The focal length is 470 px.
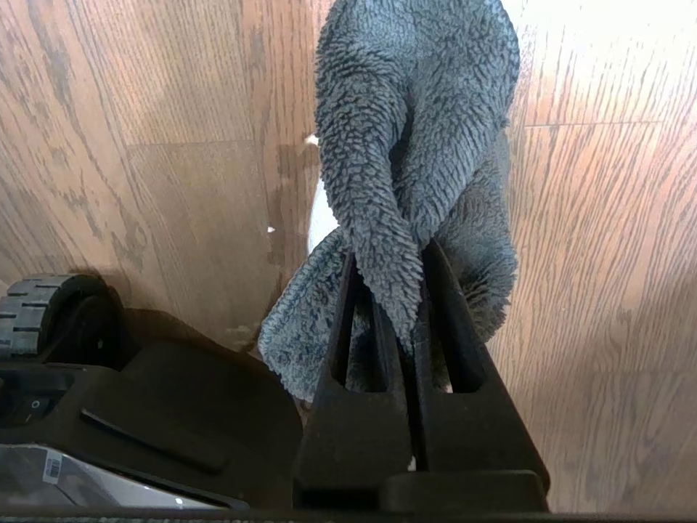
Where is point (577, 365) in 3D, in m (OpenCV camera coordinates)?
(0.296, 0.134, 0.596)

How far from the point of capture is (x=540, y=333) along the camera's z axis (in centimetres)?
57.0

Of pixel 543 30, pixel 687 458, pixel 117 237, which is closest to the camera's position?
pixel 543 30

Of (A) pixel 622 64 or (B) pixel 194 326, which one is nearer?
(A) pixel 622 64

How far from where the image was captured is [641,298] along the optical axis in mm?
548

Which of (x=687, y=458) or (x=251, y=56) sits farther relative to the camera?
(x=687, y=458)

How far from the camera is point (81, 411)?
1.195 feet

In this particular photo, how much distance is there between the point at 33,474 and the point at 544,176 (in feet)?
1.674

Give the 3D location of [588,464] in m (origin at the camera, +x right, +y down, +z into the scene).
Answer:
(0.359, 0.303, 0.687)

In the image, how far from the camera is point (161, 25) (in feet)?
1.345

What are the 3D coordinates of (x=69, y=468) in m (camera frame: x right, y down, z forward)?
(-0.201, 0.149, 0.339)

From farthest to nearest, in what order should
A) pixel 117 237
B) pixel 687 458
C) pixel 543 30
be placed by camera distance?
pixel 687 458 → pixel 117 237 → pixel 543 30

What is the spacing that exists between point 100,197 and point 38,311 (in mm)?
128

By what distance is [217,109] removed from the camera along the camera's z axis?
0.444 metres

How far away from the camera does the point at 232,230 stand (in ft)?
1.668

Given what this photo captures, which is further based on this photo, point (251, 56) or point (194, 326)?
point (194, 326)

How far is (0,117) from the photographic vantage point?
1.495 feet

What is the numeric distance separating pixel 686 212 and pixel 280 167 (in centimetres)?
43.3

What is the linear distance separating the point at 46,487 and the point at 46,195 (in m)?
0.293

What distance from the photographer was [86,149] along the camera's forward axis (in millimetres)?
469

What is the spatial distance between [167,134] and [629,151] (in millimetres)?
454

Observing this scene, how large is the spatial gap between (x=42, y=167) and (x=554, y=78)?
0.507m

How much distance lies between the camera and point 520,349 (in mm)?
583
